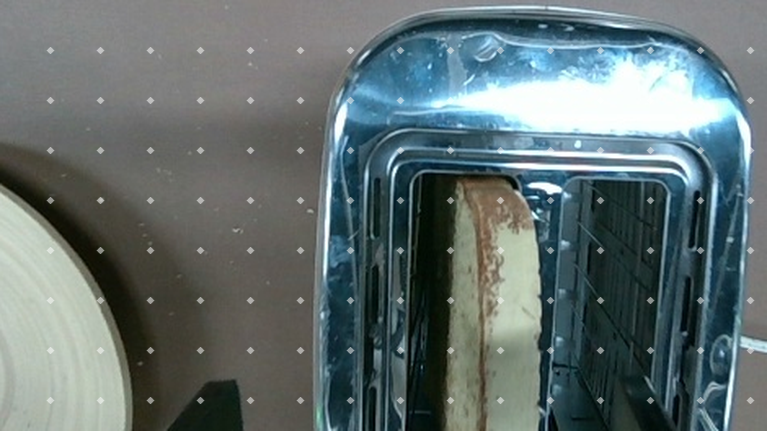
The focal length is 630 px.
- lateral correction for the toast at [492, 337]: Right
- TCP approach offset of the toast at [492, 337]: 1.5 cm
